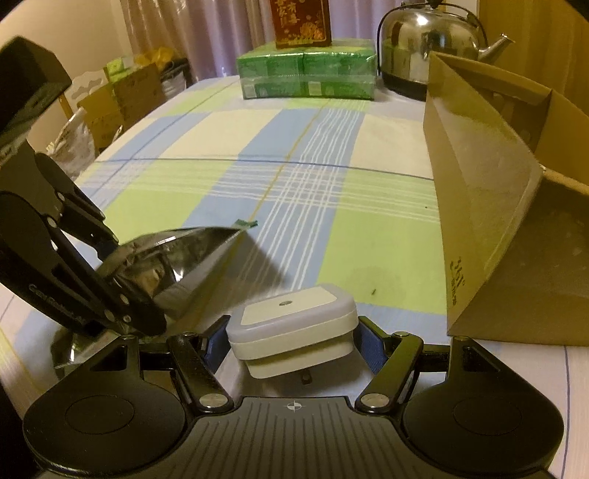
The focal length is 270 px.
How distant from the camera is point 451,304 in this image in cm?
16.3

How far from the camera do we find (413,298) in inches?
7.24

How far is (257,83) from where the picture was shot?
0.456 m

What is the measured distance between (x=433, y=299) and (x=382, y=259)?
5.2 centimetres

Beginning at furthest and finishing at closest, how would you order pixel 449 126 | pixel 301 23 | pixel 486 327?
pixel 301 23 > pixel 449 126 > pixel 486 327

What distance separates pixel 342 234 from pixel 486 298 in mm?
133

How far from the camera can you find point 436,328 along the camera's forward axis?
16.6cm

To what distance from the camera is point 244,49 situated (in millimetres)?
1192

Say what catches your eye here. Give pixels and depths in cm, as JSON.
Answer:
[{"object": "steel kettle", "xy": [433, 44], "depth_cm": 35.8}, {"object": "checked tablecloth", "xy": [228, 133], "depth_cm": 39.3}, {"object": "green wrapped pack", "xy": [307, 76], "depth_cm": 42.6}, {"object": "white square plug-in light", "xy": [293, 324], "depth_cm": 10.3}, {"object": "cardboard box", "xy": [490, 206], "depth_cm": 11.5}]

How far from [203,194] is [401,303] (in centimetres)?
23.2

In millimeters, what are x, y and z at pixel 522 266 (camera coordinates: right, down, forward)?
(108, 6, 97)

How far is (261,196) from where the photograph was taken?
27.7 cm

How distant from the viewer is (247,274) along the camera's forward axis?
0.697 ft

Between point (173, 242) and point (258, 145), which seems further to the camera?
point (258, 145)

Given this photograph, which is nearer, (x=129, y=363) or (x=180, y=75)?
(x=129, y=363)

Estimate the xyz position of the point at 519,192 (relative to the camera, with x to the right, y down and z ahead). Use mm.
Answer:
(93, -26, 83)

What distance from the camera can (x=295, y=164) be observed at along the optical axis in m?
0.311

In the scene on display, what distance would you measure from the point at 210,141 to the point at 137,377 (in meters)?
0.392
